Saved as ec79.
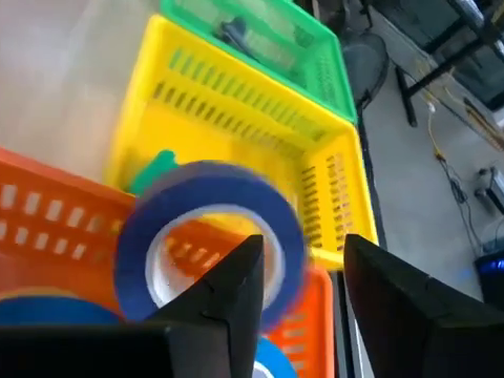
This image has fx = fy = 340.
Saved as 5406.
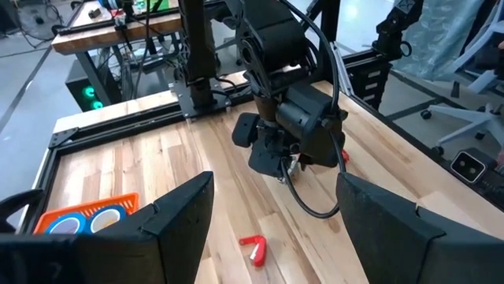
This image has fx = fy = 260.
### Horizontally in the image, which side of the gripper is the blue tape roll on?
left

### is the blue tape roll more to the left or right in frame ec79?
left

